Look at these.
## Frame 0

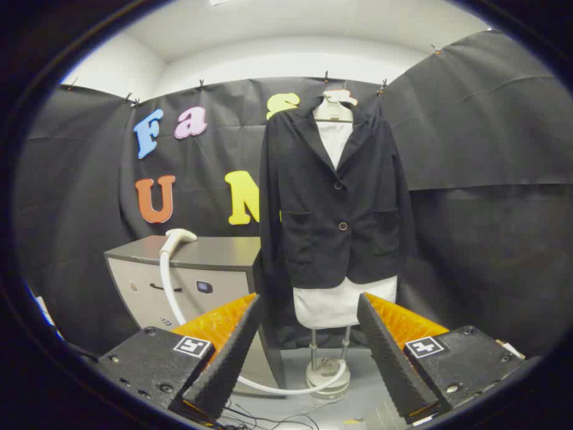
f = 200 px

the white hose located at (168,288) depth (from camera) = 38.6 cm
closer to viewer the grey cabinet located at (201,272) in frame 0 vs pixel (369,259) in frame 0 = the grey cabinet located at (201,272) in frame 0
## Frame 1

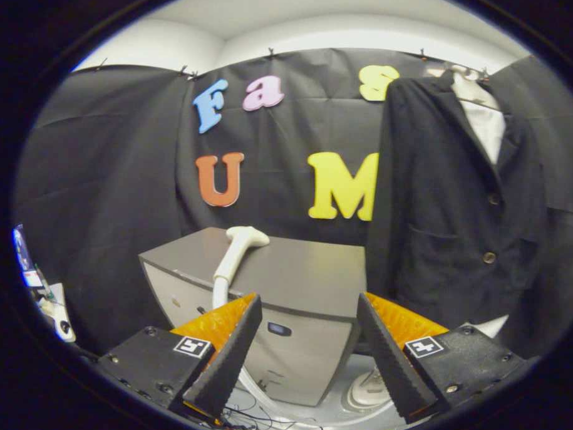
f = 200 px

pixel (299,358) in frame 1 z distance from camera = 29.8 cm
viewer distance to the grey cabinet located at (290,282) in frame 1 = 34.8 cm
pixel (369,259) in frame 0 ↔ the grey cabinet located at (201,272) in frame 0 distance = 45.1 cm
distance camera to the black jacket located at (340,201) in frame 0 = 53.1 cm
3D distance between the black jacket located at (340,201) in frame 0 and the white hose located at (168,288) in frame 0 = 51.3 cm
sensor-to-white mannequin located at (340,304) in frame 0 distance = 52.8 cm
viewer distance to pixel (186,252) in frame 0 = 54.1 cm
